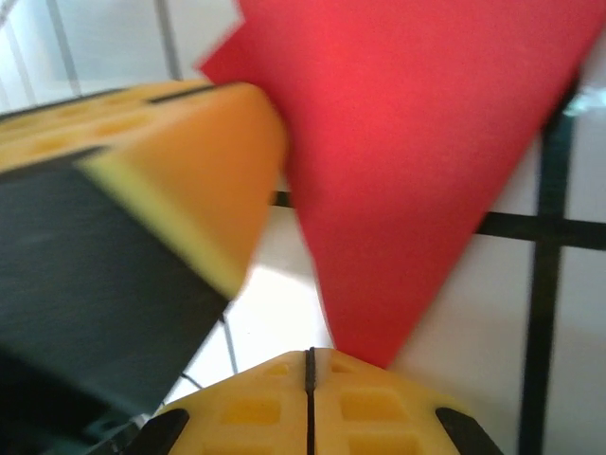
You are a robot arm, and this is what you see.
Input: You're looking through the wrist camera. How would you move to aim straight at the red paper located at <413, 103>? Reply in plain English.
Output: For a straight-on approach to the red paper located at <413, 103>, shift the end effector 1.5 cm right and 6.4 cm up.
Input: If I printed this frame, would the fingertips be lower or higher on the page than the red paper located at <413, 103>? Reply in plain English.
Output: In the frame, the fingertips appear lower than the red paper located at <413, 103>.
